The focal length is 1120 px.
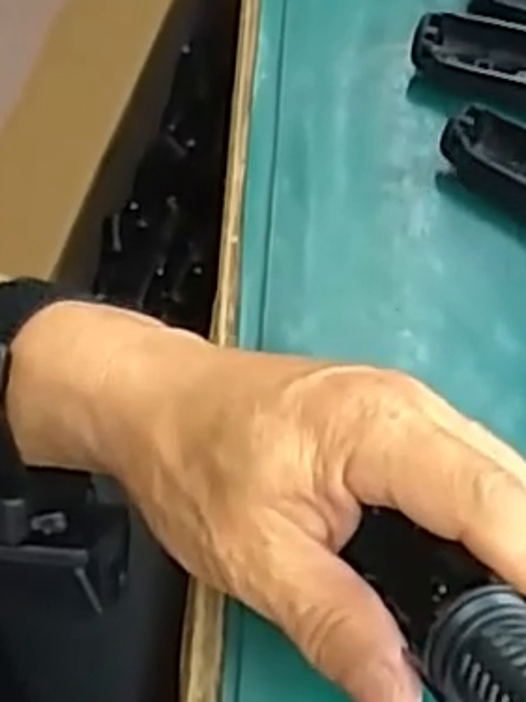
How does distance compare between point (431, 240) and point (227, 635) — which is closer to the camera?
point (227, 635)

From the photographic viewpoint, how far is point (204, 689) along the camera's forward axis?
1.132 ft

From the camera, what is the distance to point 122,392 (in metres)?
0.315

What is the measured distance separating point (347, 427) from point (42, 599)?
0.237 meters

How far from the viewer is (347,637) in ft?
0.915

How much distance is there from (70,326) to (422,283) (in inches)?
5.08

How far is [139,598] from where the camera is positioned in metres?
0.540

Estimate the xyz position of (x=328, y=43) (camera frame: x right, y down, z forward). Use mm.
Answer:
(27, -126, 452)

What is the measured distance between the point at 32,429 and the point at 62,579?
170 millimetres

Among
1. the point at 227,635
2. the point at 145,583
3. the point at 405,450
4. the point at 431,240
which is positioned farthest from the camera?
the point at 145,583

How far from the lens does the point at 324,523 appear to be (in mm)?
298

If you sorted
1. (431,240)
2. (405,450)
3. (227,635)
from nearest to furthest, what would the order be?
(405,450) → (227,635) → (431,240)

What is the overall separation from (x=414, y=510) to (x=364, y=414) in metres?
0.027

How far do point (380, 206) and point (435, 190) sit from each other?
0.87 inches

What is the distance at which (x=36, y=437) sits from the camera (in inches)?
13.30

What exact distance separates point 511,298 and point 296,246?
79mm

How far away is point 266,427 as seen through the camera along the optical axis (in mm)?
291

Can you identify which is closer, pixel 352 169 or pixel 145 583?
pixel 352 169

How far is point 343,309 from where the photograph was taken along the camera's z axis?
0.388m

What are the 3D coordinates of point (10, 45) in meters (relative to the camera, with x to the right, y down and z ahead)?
(-0.308, -0.373, 1.373)

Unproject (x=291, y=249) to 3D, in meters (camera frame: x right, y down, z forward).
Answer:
(0.010, -0.037, 0.404)

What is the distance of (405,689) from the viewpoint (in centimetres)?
27.1
